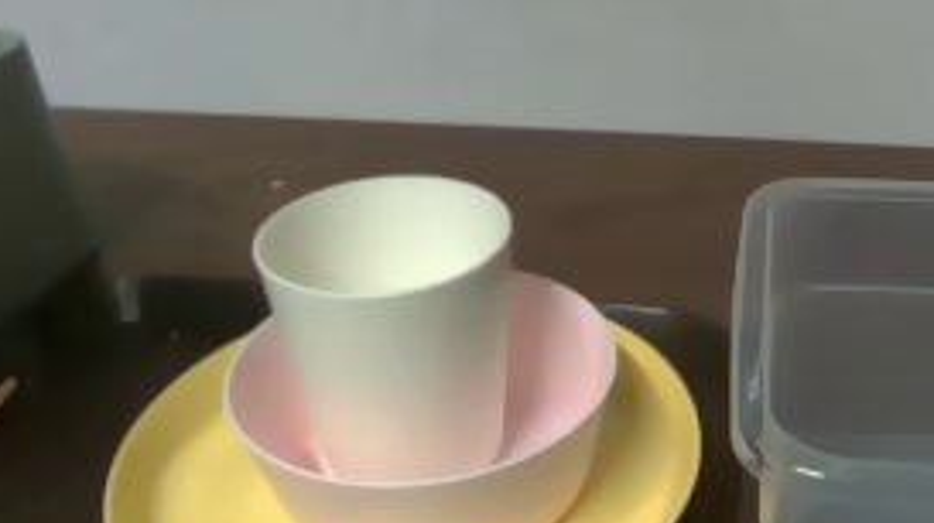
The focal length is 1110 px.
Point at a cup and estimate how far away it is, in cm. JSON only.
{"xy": [384, 251], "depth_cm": 34.8}
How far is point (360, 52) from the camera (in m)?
0.626
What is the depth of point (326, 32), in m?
0.623
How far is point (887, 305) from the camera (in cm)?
33.2
